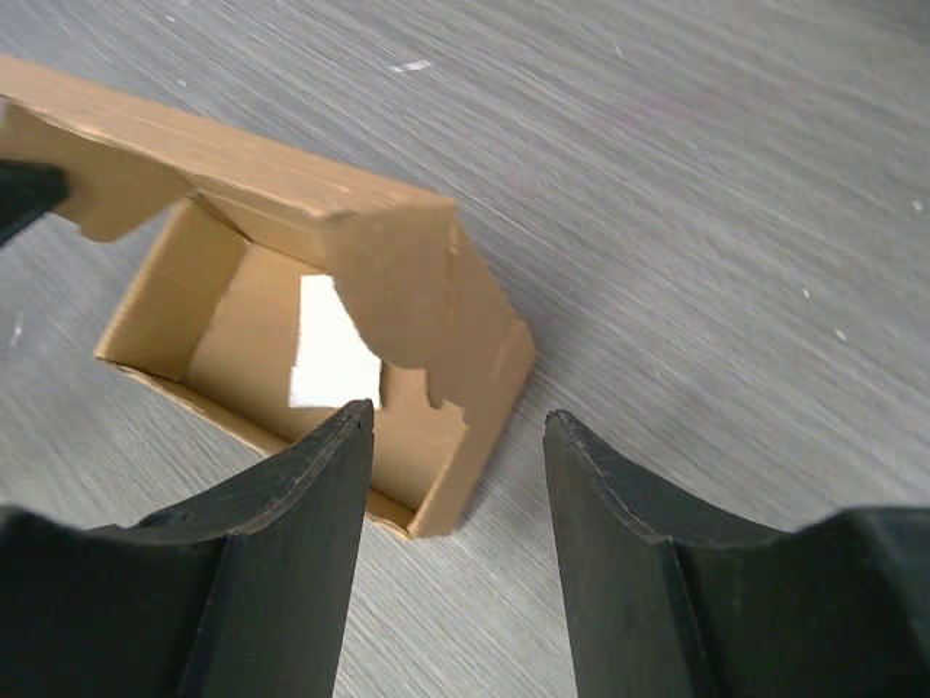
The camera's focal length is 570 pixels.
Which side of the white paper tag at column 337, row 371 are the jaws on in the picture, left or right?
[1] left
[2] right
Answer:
[2] right
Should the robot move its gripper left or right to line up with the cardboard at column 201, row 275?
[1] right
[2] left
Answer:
[2] left
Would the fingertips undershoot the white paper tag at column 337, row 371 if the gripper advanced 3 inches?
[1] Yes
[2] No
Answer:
[1] Yes
